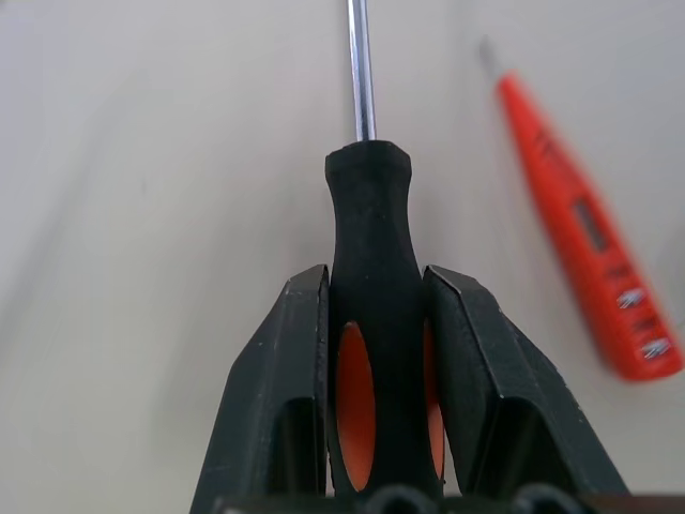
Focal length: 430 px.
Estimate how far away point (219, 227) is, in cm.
12.0
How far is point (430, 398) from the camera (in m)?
0.077
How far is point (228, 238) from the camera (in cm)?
11.9
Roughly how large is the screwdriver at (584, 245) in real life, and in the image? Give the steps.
Real size ≈ 11.0 cm
Opposite edges: (481, 58), (657, 377)
Size in pixels = √((657 - 481)² + (377 - 58)²) = 364 px
